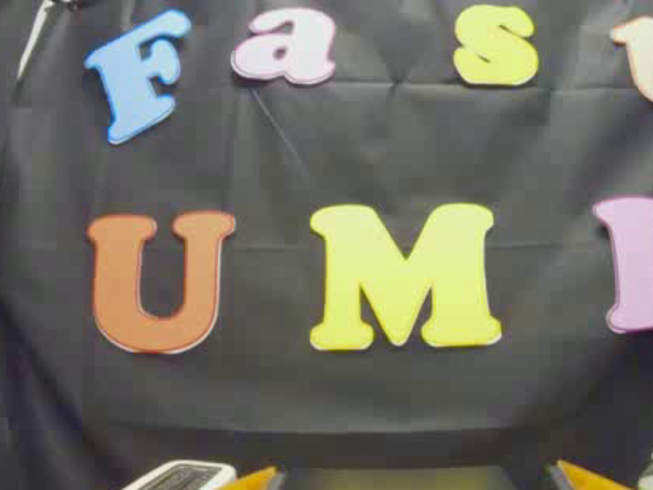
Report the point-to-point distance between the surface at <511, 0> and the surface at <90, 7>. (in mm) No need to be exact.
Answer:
1157
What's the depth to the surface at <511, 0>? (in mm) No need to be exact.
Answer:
1125
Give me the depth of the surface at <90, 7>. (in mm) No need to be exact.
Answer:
1240
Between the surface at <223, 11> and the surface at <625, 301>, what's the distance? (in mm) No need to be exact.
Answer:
1193
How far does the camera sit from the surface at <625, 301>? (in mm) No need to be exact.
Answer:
828
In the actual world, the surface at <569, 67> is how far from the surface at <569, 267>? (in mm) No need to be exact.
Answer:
566
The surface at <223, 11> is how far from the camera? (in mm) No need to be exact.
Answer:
1177
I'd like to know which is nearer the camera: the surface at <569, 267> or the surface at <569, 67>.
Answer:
surface at <569, 267>
